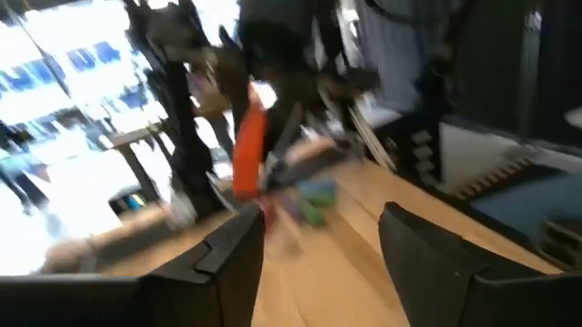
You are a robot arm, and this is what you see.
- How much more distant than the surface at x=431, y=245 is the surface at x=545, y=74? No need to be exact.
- ~160 centimeters
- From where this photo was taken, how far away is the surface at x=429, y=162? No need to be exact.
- ~75 centimeters
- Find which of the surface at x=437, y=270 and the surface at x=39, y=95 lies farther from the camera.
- The surface at x=39, y=95
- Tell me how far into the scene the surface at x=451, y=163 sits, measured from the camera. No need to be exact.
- ~195 centimeters
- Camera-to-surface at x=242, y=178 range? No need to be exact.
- ~19 centimeters
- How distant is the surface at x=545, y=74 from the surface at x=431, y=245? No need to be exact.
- ~220 centimeters
